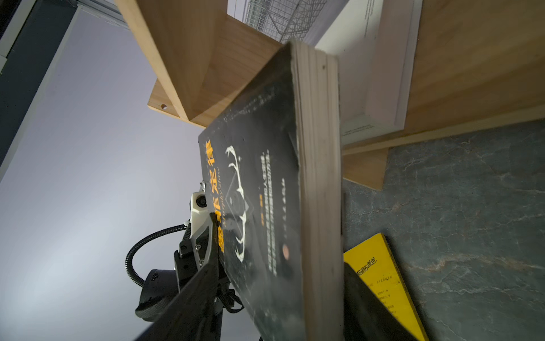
### If a bug swapped left and right in a detector, which object would it wrongly call the right one, the yellow book located at <370, 258> or the black book located at <269, 146>?
The black book.

### Splitting the picture with one vertical line so the white book located at <371, 34> and the black book located at <269, 146> land on different sides, which side gets the black book located at <269, 146>: left or right?
Left.

### Does `assert z(the white book located at <371, 34>) <= z(the yellow book located at <370, 258>)` pass, with z the distance along the camera's optical axis?
Yes.

### Someone who gets it right says the white book located at <371, 34> is on which side of the gripper in the camera view, left or right?
Right.

### With two side-by-side cameras at this spot, which would have the bigger pixel offset between views: the black book located at <269, 146> or the white book located at <371, 34>?
The black book.

### If each object's y is its pixel distance from the top edge of the image, which is farther from zero, the black book located at <269, 146> or the yellow book located at <370, 258>?
The yellow book.

